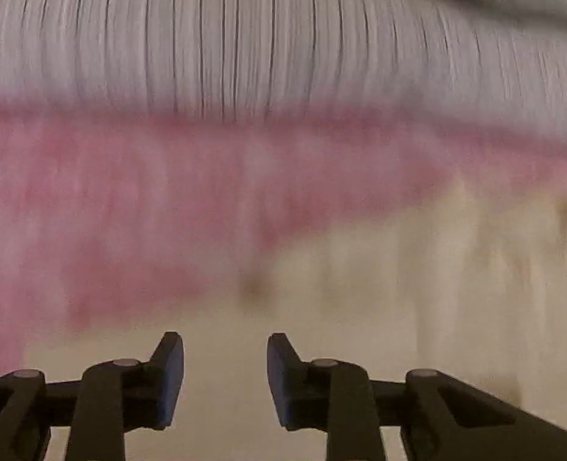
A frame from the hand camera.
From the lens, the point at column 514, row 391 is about 24.6 centimeters away.
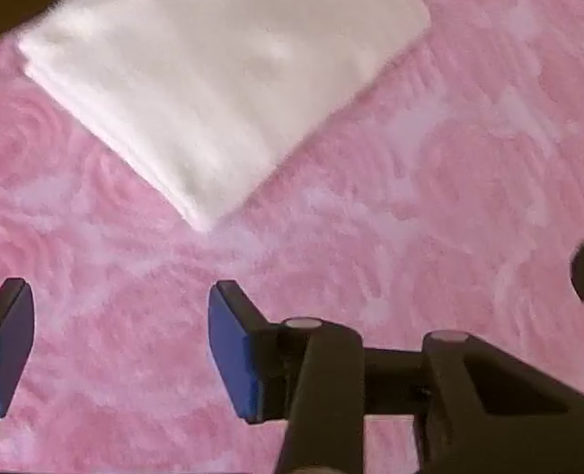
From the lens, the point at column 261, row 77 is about 51.8 centimeters away.
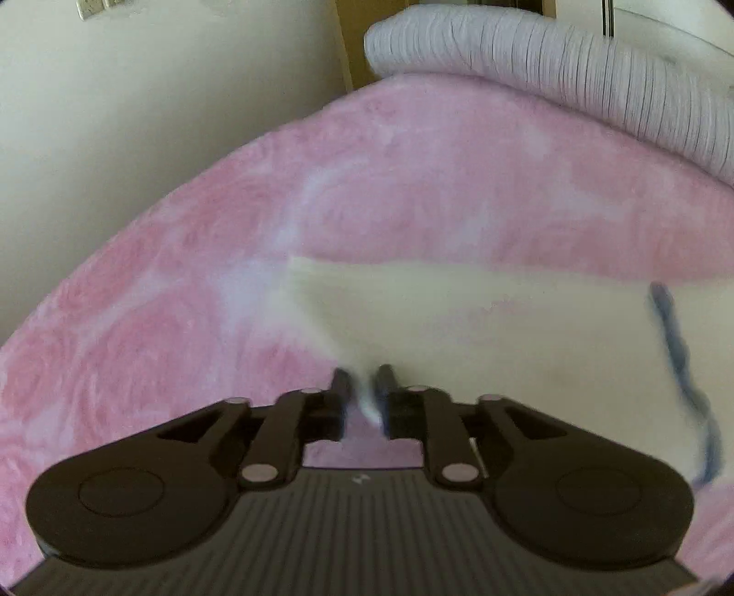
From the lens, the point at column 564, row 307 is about 17.6 centimeters away.
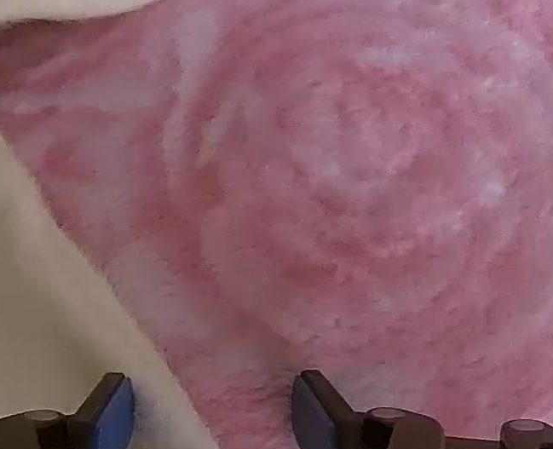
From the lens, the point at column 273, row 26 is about 17.8 centimeters away.
